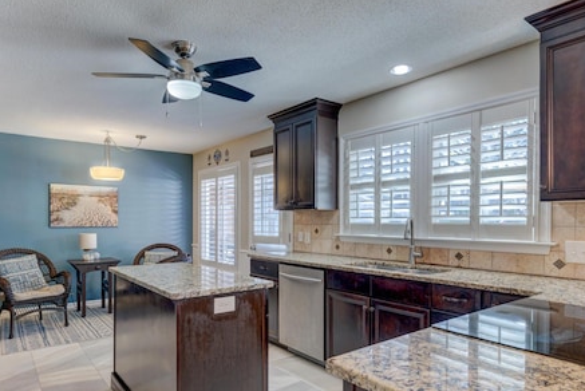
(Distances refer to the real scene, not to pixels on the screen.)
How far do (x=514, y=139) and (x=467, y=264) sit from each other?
3.03 feet

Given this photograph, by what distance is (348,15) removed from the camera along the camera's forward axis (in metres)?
2.30

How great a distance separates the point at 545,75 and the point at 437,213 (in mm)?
1164

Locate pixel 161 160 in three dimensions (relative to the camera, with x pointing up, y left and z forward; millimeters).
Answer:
(555, 2127, 6278)

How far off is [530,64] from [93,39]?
9.21 feet

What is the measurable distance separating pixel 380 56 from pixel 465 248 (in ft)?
4.97

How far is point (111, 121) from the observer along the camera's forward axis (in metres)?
4.46

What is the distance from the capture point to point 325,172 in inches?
151

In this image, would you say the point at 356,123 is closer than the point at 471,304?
No

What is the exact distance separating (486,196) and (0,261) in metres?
5.09

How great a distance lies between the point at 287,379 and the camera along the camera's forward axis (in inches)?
116

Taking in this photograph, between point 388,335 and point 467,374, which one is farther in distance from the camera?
point 388,335

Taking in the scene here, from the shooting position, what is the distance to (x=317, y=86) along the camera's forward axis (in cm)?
345

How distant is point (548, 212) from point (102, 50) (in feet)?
10.1

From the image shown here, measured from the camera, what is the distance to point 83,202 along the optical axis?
18.1ft

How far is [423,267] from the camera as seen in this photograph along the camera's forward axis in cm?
305

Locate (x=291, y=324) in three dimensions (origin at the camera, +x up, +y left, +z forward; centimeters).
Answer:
(-119, 2, 349)

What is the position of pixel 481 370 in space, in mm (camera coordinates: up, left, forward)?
(-406, -435, 886)

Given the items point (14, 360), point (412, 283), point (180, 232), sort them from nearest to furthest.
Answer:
point (412, 283) < point (14, 360) < point (180, 232)

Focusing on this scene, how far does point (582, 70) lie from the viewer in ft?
7.17

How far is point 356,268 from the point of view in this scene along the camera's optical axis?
2937 millimetres

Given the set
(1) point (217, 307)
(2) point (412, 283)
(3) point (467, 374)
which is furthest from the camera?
(2) point (412, 283)
